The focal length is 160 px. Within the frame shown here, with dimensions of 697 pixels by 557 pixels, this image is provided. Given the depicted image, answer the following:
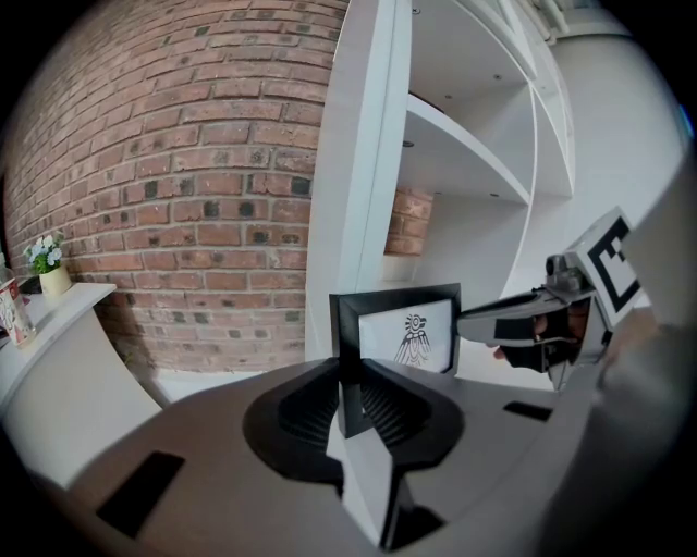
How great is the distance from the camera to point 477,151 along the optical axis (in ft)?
0.347

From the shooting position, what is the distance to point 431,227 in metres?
0.374

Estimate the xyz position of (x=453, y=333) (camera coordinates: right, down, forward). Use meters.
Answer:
(0.109, 0.060, 0.149)

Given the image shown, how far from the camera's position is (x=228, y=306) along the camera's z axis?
39.3cm

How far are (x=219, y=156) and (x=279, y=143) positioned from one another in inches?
5.44

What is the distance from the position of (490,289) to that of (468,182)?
0.612 feet

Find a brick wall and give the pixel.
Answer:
(196, 185)

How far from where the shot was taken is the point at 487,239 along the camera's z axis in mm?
243

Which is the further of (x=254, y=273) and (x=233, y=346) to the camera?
(x=233, y=346)

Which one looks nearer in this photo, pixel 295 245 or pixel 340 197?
pixel 340 197

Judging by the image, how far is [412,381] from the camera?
68 mm

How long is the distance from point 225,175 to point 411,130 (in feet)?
1.253

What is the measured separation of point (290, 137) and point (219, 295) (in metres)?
0.430

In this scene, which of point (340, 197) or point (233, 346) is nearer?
point (340, 197)

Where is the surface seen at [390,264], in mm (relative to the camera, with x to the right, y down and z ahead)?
(105, -29, 406)

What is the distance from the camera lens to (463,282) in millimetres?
295

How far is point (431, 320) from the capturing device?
0.451 ft

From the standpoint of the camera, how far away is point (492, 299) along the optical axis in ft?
0.767
